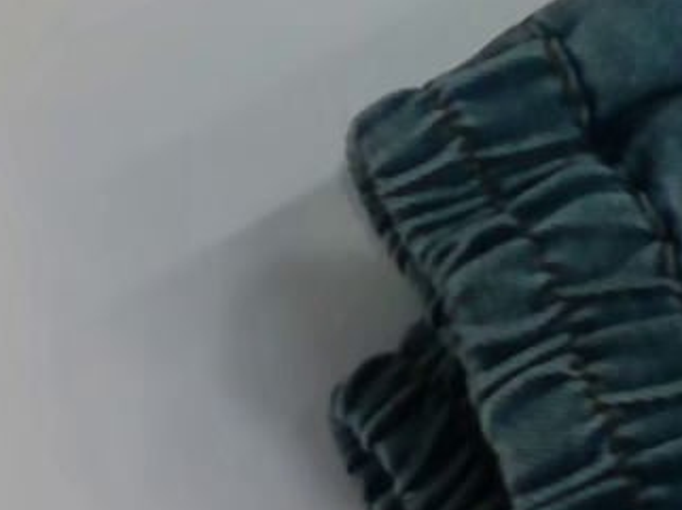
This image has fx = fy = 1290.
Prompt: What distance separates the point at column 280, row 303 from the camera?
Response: The depth is 271 millimeters.

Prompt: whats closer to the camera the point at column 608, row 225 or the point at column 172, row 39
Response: The nearer one is the point at column 608, row 225.

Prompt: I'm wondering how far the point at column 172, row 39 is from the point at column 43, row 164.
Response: About 42 millimeters, straight-line.

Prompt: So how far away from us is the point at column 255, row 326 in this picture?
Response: 270 millimeters from the camera.

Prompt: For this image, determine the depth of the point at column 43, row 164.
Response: Depth: 296 millimeters.

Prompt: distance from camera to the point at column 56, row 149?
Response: The point at column 56, row 149 sits about 297 millimeters away.

